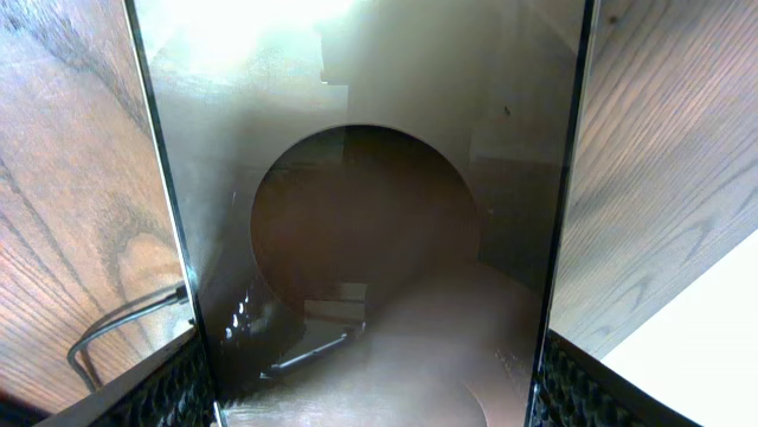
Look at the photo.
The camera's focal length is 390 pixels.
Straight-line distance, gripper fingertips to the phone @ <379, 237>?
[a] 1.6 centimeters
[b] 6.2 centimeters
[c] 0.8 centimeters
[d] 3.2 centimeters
d
